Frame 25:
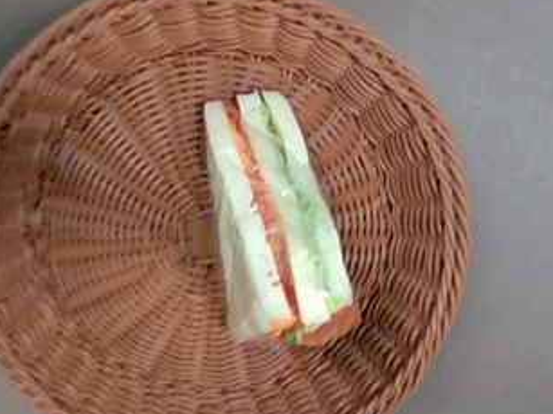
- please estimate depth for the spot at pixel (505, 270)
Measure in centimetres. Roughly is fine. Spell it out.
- forty-six centimetres
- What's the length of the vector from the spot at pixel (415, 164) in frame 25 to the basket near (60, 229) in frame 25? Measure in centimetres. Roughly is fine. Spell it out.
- twenty-two centimetres
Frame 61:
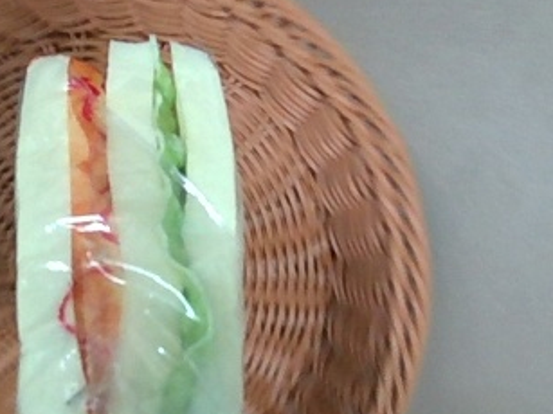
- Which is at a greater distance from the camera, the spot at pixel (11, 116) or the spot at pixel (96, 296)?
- the spot at pixel (11, 116)
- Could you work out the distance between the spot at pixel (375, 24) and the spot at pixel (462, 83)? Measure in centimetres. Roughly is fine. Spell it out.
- five centimetres
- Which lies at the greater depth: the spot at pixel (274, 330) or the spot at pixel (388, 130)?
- the spot at pixel (274, 330)
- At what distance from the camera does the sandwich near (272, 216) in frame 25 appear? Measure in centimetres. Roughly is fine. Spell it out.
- thirty-five centimetres
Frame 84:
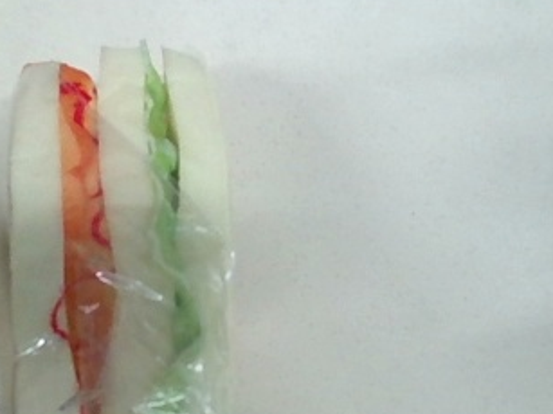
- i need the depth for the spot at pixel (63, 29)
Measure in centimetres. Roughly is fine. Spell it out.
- twenty-two centimetres
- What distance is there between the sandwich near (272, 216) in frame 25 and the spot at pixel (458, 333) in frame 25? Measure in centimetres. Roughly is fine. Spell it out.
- nineteen centimetres
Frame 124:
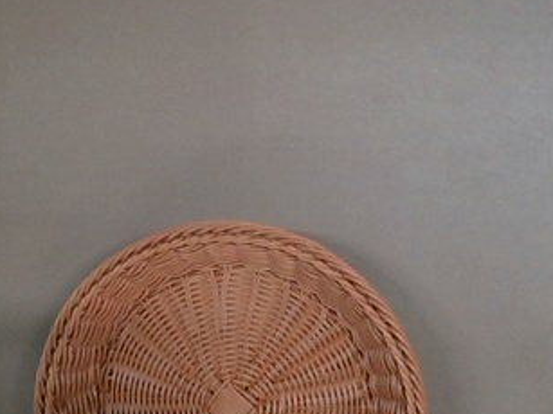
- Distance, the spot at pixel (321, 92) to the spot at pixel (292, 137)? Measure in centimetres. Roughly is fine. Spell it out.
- four centimetres
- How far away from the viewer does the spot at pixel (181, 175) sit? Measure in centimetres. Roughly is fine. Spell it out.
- fifty-seven centimetres
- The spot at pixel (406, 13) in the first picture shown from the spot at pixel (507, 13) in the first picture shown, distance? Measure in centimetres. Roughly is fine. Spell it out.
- six centimetres
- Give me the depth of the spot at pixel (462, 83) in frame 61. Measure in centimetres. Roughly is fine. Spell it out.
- thirty-two centimetres
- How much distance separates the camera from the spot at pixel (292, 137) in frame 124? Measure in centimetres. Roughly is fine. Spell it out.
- fifty-six centimetres
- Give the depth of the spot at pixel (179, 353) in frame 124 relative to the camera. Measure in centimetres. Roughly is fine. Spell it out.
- fifty-six centimetres
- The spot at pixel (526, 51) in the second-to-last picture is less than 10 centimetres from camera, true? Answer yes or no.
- no
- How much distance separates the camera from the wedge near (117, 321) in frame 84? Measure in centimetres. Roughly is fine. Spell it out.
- twelve centimetres
